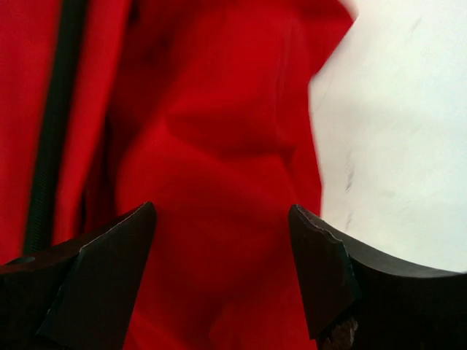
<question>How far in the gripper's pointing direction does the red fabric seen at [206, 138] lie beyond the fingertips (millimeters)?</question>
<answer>40</answer>
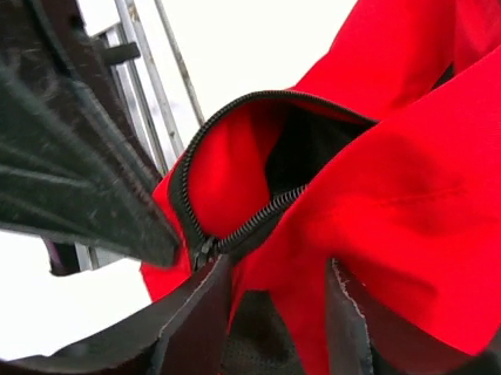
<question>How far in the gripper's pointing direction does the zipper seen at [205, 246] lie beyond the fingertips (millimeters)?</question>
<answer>8</answer>
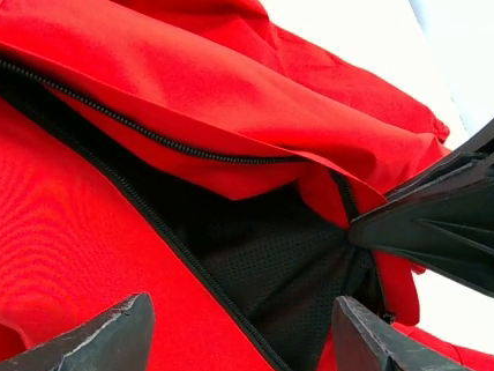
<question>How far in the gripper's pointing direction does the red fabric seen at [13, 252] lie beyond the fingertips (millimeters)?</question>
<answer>31</answer>
